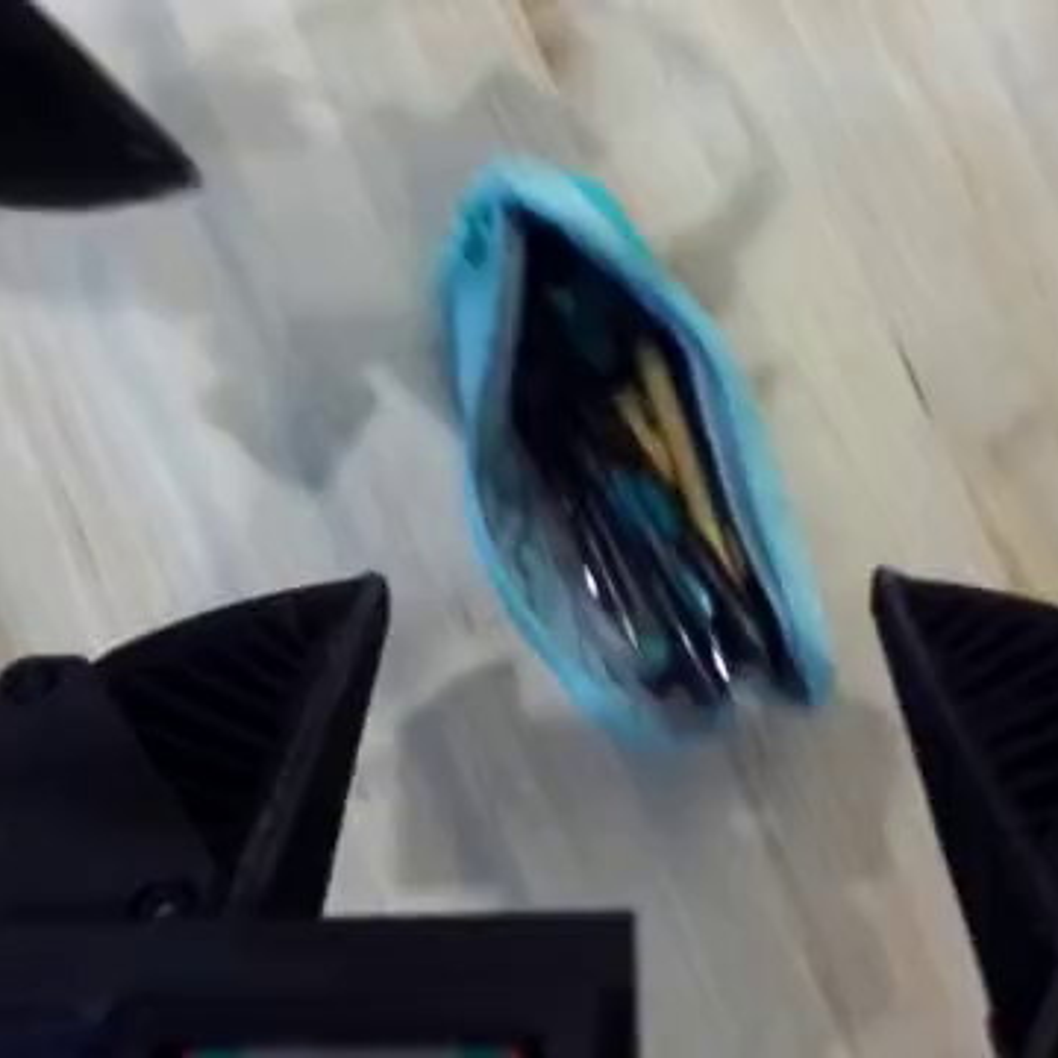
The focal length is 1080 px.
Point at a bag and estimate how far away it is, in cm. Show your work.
Pixel: (759, 501)
Edge pixels: (511, 163), (699, 729)
Size in the image = √((699 - 511)² + (729 - 163)²) = 596 px
Real size ≈ 21.0 cm
Depth = focal length × real size / size in the image = 1080 × 21.0 / 596 = 38.1 cm
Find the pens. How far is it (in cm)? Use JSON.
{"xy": [601, 486], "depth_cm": 40.2}
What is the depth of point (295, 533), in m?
0.43
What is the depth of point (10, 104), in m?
0.20
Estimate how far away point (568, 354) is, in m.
0.41
